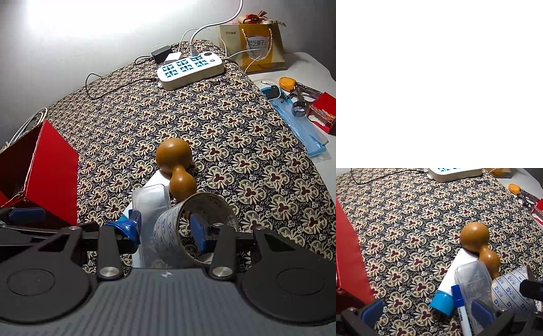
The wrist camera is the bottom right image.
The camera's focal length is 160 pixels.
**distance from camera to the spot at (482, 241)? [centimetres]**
25.8 centimetres

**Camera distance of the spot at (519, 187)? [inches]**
25.0 inches

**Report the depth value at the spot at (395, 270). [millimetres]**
259 millimetres

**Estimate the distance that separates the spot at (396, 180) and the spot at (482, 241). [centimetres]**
33.2 centimetres

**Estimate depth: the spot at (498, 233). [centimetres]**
31.2 centimetres

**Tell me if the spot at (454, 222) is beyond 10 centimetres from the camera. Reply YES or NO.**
YES

